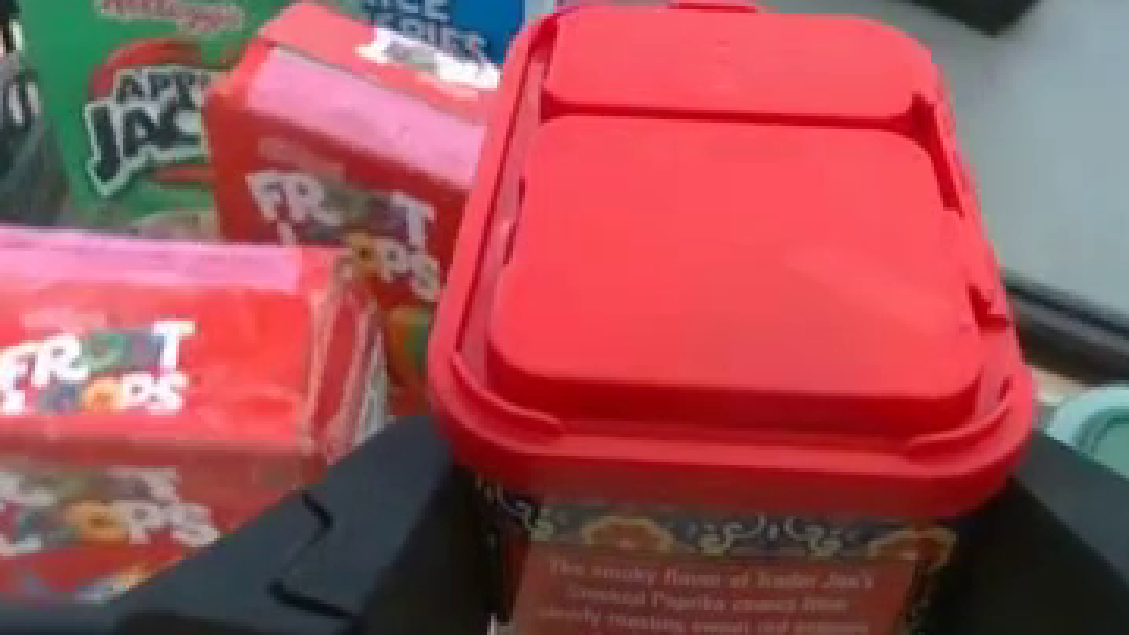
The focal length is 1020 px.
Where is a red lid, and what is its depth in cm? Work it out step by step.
Position in the image: (724, 331)
Endpoints: (456, 245), (996, 272)
Size in the image = √((996 − 456)² + (272 − 245)²) = 541 px
Actual size ≈ 4.6 cm
Depth = focal length × actual size ÷ size in the image = 1020 × 4.6 ÷ 541 = 8.7 cm
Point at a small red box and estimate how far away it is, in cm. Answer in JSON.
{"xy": [102, 385], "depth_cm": 15.4}
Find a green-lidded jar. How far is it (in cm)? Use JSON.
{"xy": [1127, 425], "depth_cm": 19.1}
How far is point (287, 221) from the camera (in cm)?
22.2
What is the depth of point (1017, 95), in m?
2.17
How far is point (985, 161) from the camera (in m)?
1.98
